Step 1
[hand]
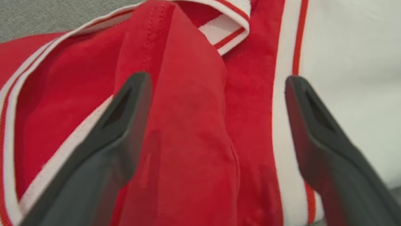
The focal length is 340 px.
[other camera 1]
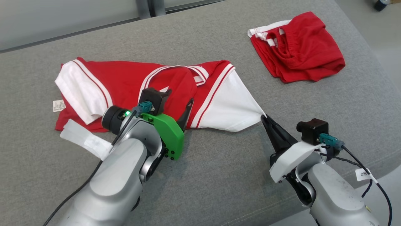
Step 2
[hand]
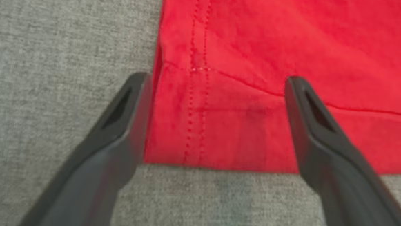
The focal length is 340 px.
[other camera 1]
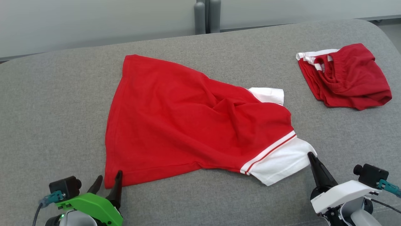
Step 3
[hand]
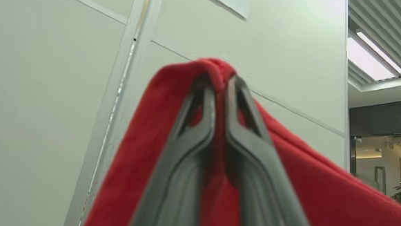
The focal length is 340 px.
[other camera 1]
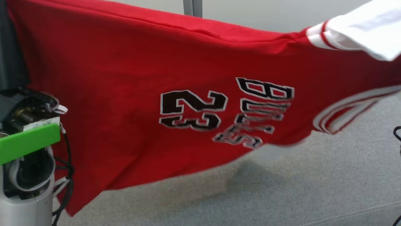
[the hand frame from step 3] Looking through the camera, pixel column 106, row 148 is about 63.0 centimetres away.
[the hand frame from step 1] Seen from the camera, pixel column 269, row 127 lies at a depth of 16.0 centimetres.
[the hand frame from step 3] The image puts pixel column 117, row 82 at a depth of 64.7 centimetres.
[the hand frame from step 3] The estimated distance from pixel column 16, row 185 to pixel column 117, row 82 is 23.6 centimetres.
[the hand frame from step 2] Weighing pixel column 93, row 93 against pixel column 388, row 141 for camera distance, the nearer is pixel column 93, row 93.
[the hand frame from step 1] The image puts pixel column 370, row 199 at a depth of 7.1 centimetres.
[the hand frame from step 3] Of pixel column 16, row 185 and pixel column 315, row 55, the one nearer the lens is pixel column 16, row 185.
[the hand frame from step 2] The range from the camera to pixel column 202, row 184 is 11.1 centimetres.
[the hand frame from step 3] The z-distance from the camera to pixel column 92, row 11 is 61.9 centimetres.
